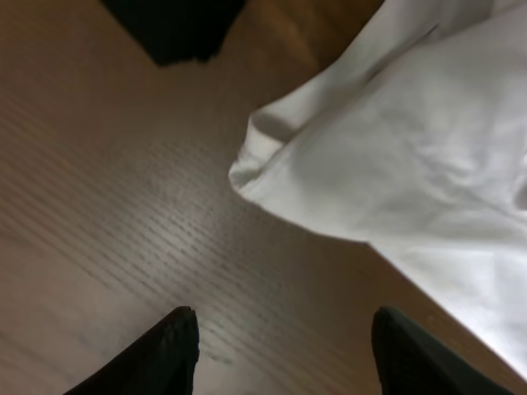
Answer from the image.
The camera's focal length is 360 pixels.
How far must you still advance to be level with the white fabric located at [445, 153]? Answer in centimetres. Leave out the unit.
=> 12.4
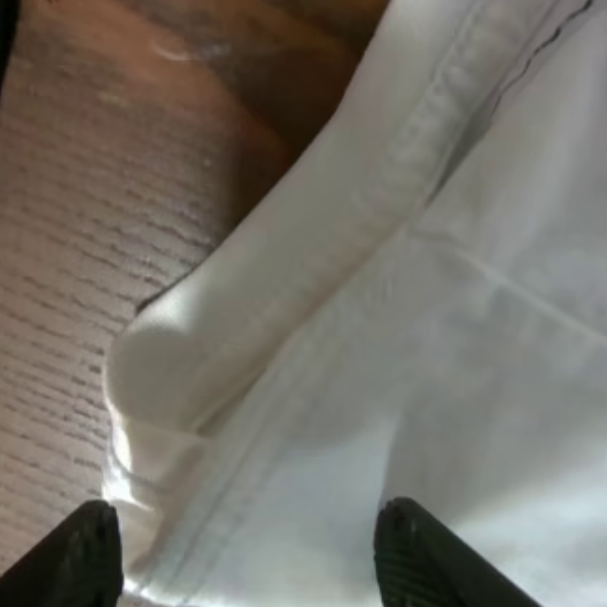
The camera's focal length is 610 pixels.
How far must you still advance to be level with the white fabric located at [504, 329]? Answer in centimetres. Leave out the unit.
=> 2.0
